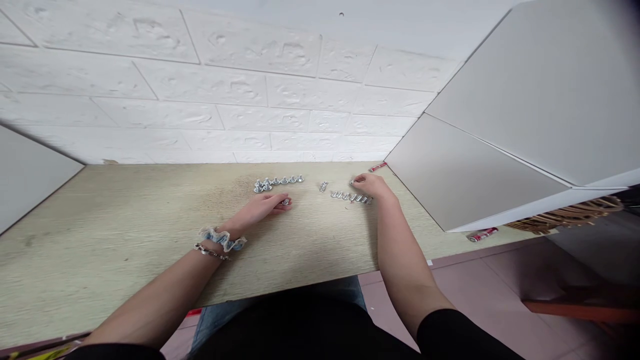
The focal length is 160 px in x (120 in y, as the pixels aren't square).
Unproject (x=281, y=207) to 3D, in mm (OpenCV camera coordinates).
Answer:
(-71, 77, 349)

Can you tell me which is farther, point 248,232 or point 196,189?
point 196,189

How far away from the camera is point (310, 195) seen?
1.372 ft

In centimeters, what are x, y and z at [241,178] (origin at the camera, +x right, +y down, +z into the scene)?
(-19.9, -1.0, 43.7)

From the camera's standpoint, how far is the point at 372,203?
0.423 metres

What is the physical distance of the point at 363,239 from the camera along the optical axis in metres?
0.343

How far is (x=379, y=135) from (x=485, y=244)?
45.7cm

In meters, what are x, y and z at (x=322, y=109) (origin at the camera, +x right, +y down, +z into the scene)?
(0.019, -0.222, 0.374)

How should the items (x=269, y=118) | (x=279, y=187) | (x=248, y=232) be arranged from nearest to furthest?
(x=248, y=232)
(x=269, y=118)
(x=279, y=187)

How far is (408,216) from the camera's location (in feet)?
1.365

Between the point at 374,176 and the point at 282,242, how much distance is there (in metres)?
0.290

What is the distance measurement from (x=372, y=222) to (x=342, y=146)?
1.004ft

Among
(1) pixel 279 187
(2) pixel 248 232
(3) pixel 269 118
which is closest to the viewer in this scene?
(2) pixel 248 232

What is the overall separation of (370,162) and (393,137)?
14.2 cm

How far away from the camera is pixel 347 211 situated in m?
0.396

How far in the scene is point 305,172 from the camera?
49.2 centimetres

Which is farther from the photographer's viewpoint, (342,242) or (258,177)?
(258,177)

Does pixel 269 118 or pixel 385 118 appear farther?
pixel 385 118

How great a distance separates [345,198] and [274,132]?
29.5 centimetres

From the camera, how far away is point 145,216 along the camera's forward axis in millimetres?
330

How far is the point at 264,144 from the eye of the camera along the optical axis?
0.442 metres

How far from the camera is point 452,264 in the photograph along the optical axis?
1147mm

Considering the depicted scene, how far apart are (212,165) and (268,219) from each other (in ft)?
0.952
